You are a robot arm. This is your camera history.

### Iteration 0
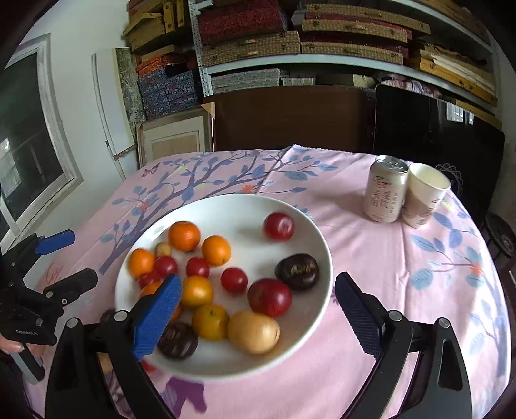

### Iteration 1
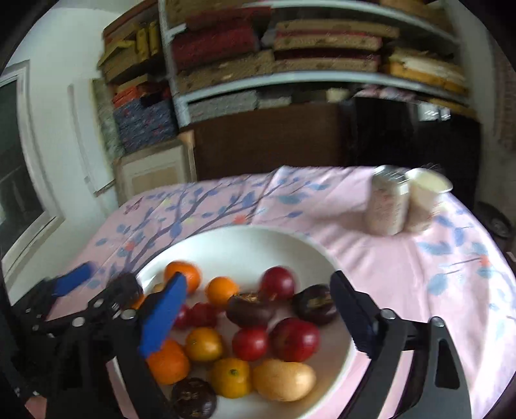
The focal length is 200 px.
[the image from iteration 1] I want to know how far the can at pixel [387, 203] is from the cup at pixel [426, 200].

Approx. 63 millimetres.

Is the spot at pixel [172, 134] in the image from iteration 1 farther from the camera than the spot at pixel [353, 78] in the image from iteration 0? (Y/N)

Y.

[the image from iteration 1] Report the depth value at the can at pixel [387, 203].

Approx. 226 millimetres.

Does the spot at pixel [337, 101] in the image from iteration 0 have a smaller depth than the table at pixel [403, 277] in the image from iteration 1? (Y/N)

N.

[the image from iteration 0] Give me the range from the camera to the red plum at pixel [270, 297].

Approx. 161 millimetres.

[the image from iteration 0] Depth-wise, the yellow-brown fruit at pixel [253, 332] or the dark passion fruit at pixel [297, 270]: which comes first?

The yellow-brown fruit.

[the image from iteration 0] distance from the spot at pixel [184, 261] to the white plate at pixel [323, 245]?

Approx. 175 millimetres.

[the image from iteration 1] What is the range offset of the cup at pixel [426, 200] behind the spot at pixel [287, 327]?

Approx. 65 millimetres.

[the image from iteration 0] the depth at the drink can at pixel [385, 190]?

Approx. 231 millimetres.

